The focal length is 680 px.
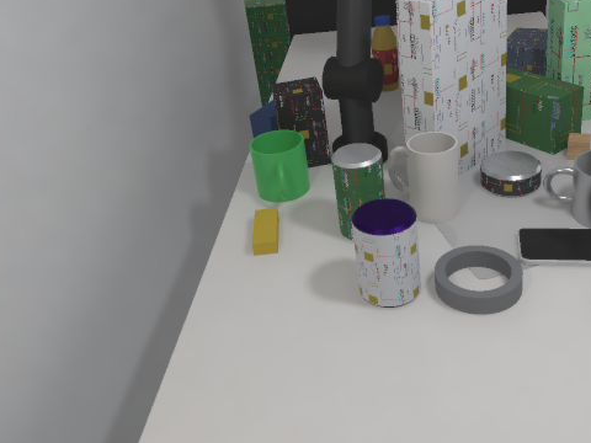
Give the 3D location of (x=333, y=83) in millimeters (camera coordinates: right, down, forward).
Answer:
(58, -213, 1026)

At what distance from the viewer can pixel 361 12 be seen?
988mm

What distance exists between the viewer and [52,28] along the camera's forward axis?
783 millimetres

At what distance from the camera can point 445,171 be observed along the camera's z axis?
0.89 metres

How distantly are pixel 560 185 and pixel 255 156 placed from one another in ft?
1.47

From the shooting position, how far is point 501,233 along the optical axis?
89.4 centimetres

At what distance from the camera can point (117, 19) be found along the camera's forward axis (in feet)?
3.16

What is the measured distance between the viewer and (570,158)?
3.367 feet

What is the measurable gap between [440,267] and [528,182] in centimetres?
23.3

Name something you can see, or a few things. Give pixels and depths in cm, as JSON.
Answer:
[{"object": "bottle", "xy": [385, 52], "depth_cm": 130.5}, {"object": "block", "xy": [578, 144], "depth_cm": 101.0}, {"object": "box", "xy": [456, 60], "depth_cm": 93.0}]

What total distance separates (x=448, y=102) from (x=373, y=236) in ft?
0.99

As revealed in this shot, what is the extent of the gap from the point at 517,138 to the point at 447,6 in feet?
1.01

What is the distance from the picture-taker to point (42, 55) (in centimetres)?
76.1

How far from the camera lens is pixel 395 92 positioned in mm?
1339

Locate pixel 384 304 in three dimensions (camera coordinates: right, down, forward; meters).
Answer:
(0.104, 0.096, 0.797)
